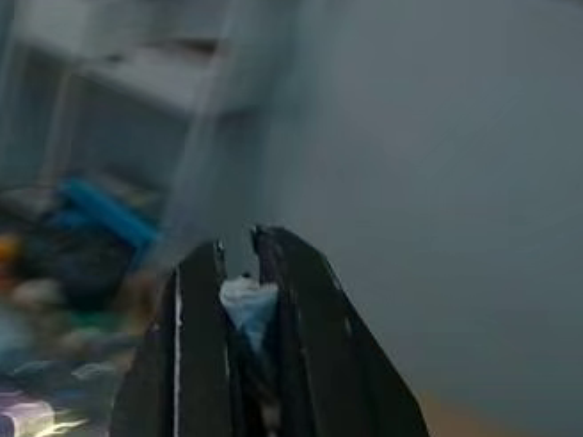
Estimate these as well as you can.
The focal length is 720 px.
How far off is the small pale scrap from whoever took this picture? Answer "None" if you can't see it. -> Roughly 0.088 metres
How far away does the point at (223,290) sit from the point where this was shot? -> Roughly 0.091 metres
